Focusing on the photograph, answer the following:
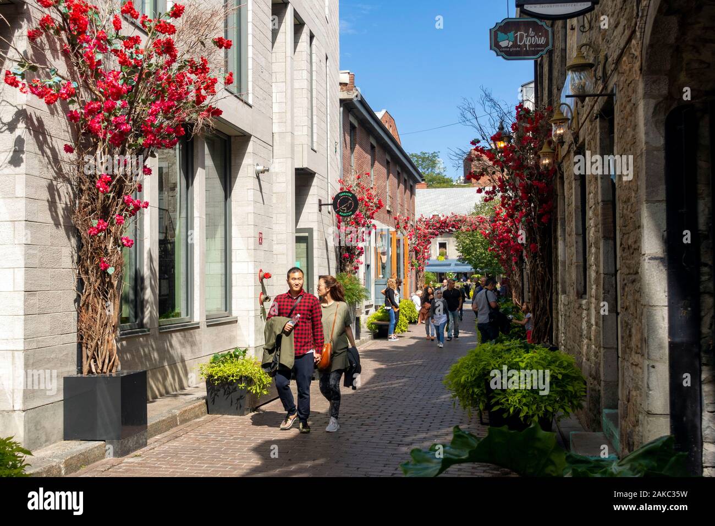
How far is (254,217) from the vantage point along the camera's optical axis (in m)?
12.4

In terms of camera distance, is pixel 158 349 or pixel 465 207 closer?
pixel 158 349

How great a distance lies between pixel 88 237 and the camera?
704cm

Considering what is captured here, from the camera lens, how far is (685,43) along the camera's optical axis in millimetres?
4844

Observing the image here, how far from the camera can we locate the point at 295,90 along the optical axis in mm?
15531

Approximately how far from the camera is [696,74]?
16.3 feet

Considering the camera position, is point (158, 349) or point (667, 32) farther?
point (158, 349)

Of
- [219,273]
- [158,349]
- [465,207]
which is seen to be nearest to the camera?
[158,349]

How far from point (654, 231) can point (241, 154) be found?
28.3ft

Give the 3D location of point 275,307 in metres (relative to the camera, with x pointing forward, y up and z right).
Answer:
(8.24, -0.52, -0.95)

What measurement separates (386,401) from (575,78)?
5192 millimetres

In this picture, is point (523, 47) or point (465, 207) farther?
point (465, 207)

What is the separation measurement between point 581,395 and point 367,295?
462 inches

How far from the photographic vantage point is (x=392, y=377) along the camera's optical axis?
42.1 feet

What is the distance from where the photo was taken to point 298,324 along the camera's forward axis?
8.09 meters

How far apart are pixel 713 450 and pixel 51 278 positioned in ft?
19.2

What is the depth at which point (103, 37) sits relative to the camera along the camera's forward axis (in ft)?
22.8

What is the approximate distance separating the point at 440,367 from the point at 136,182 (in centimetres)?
851

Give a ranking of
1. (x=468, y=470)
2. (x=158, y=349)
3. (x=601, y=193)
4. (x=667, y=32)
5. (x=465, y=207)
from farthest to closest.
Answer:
(x=465, y=207) > (x=158, y=349) > (x=601, y=193) > (x=468, y=470) > (x=667, y=32)

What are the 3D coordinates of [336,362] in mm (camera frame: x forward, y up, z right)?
(8305, -1172, -242)

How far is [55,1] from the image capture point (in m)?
6.51

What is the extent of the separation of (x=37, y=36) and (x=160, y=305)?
14.3 ft

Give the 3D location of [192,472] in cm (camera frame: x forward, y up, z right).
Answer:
(618, -183, -144)
